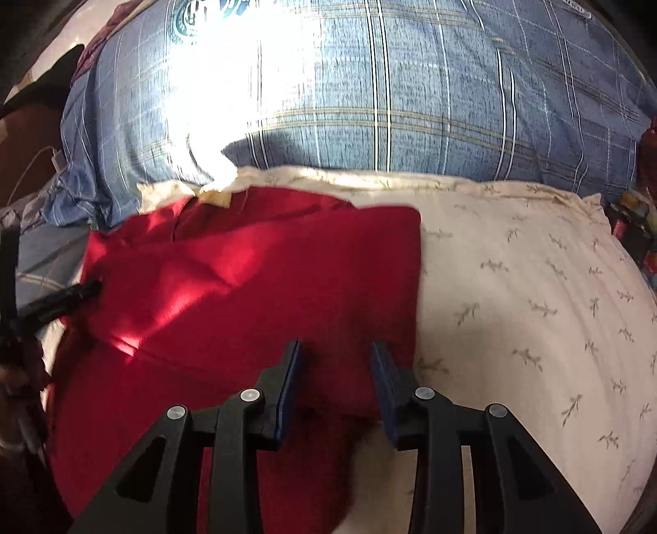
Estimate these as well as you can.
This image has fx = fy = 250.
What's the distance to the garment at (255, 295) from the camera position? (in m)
0.156 m
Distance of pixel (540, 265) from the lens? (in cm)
15.9 cm
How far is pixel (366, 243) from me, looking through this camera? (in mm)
167 mm
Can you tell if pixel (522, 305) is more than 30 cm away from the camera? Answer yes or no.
No
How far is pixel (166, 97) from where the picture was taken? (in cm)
24.6 cm
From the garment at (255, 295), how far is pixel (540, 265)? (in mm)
227 mm
